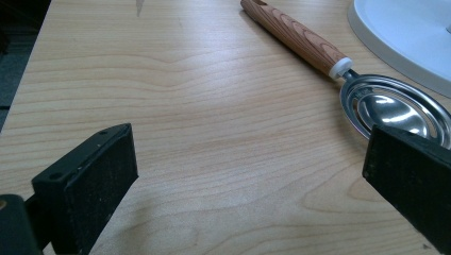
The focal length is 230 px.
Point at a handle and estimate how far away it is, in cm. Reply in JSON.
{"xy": [314, 49], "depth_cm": 17.2}
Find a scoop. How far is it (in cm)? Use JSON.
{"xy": [382, 102], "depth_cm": 15.3}
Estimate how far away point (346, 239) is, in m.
0.11
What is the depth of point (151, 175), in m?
0.12
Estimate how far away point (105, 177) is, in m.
0.07
